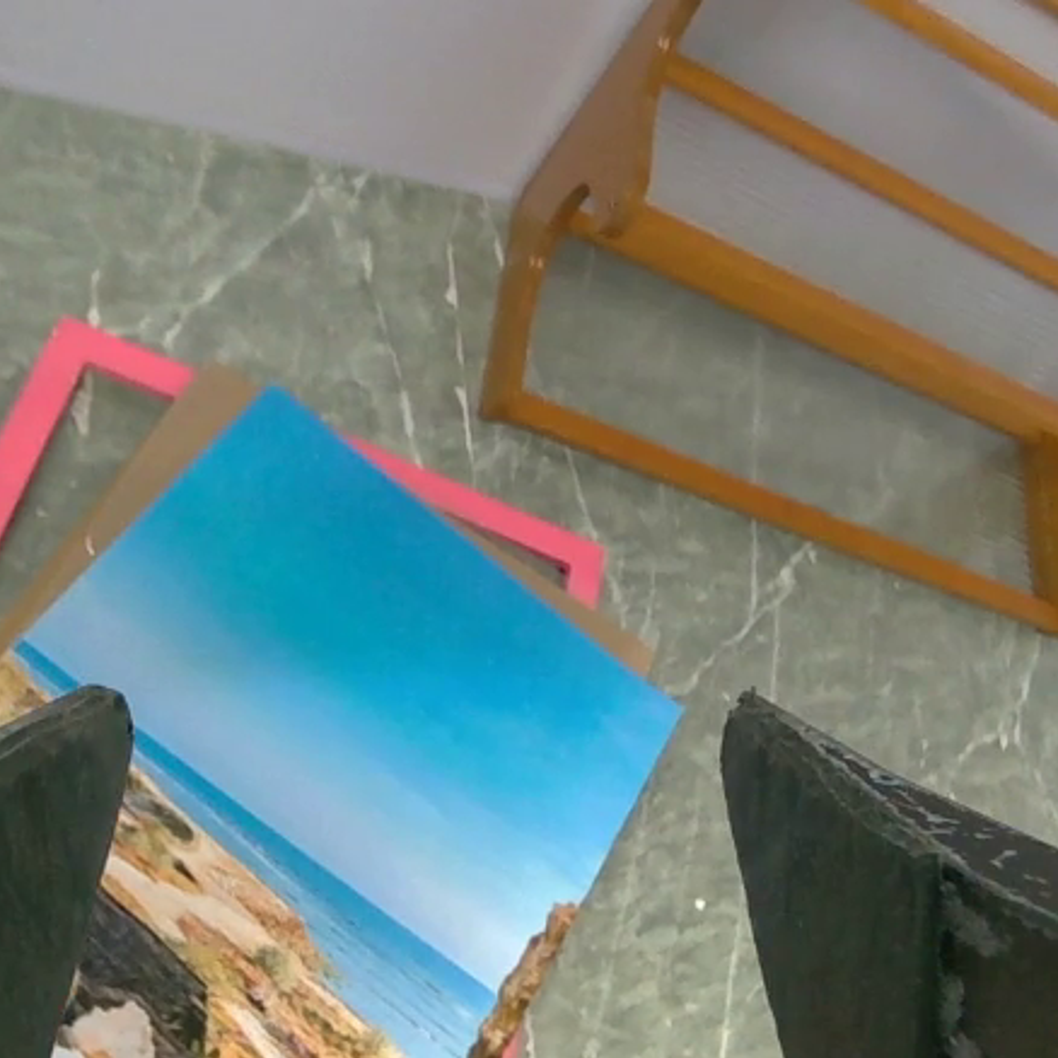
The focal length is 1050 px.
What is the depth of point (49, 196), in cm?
58.9
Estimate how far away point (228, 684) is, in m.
0.509
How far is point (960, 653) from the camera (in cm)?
75.9
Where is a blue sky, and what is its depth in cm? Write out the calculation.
Position in the image: (317, 641)
Edges: (150, 512), (596, 867)
Size in pixels = √((596 − 150)² + (867 − 512)²) = 570 px
True size ≈ 29.4 cm
Depth = focal length × true size / size in pixels = 1050 × 29.4 / 570 = 54.2 cm
